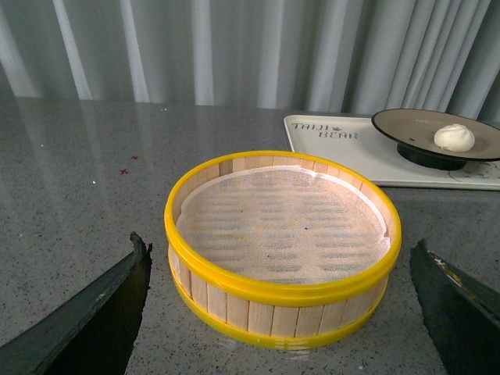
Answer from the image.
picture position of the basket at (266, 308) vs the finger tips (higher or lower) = lower
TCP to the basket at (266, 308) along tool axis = 0.069m
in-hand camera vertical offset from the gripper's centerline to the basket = 0.109m down
